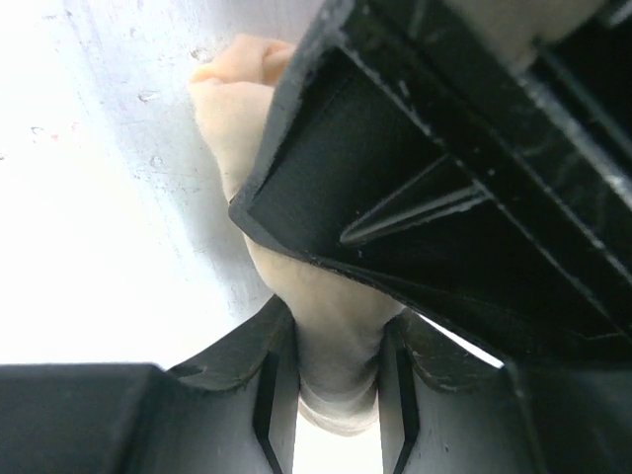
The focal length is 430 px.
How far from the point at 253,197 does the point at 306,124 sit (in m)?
0.034

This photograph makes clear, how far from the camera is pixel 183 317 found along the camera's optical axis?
151 millimetres

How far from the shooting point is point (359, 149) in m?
0.063

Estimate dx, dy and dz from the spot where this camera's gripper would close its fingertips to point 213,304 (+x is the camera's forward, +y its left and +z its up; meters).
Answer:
(0.003, 0.043, -0.005)

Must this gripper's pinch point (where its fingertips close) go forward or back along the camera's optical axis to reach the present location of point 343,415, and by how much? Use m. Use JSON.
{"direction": "back", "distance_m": 0.023}

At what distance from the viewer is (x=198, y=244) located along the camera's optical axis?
0.450 feet

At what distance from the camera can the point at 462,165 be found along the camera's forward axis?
1.82 inches

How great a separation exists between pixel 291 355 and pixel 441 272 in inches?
2.19

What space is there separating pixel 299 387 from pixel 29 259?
85 mm

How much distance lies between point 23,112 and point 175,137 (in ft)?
0.110

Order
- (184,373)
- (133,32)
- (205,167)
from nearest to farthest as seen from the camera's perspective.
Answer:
(184,373) < (133,32) < (205,167)

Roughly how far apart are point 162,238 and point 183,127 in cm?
3.5

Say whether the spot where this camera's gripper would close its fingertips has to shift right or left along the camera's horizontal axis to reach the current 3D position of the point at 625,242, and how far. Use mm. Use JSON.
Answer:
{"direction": "right", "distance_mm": 23}

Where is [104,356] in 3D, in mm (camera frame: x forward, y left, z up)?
(151, 72, -41)

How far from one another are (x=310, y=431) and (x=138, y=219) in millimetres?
142

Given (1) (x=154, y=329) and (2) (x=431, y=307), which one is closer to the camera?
(2) (x=431, y=307)

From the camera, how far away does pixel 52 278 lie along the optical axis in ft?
0.425

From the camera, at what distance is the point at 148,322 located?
148 millimetres

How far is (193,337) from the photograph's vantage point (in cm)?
15.8

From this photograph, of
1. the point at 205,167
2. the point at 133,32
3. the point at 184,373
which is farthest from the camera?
the point at 205,167

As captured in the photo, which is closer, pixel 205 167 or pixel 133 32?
pixel 133 32

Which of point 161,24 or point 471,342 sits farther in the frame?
point 161,24

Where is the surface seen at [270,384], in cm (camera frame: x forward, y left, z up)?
(8.1, 0.8, -2.8)

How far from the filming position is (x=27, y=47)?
97mm

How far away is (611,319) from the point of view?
0.051 meters

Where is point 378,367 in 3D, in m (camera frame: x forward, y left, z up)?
(0.120, -0.018, -0.037)

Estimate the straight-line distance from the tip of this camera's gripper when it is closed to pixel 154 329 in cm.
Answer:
6.4
